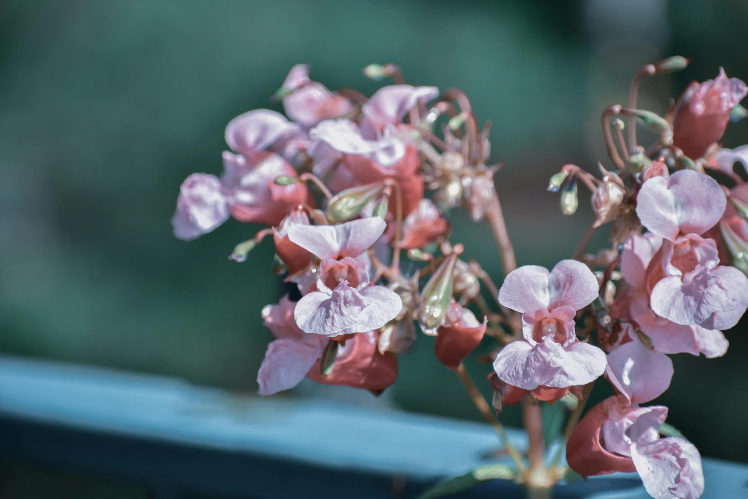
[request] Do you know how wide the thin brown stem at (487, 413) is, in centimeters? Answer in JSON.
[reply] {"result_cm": 0.3}
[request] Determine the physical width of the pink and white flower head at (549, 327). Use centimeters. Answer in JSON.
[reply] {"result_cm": 2.8}
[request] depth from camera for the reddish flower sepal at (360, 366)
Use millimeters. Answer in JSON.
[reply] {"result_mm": 235}
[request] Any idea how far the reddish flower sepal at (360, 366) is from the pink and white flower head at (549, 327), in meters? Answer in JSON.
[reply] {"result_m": 0.048}
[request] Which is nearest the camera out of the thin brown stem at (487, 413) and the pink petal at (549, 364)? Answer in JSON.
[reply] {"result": "pink petal"}
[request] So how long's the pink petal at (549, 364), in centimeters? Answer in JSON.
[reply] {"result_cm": 2.5}
